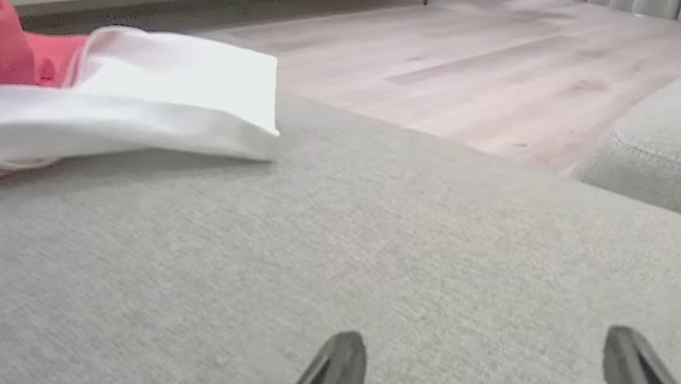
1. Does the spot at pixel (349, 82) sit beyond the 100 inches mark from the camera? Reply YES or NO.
NO.
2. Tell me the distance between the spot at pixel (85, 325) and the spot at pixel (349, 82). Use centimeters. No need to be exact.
173 centimeters.
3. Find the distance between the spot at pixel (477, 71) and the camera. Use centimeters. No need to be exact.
204 centimeters.
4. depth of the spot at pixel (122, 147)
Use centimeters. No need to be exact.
29 centimeters.
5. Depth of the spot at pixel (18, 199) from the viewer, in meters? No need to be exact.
0.27 meters.
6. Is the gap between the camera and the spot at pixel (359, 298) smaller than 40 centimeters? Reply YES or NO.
YES.
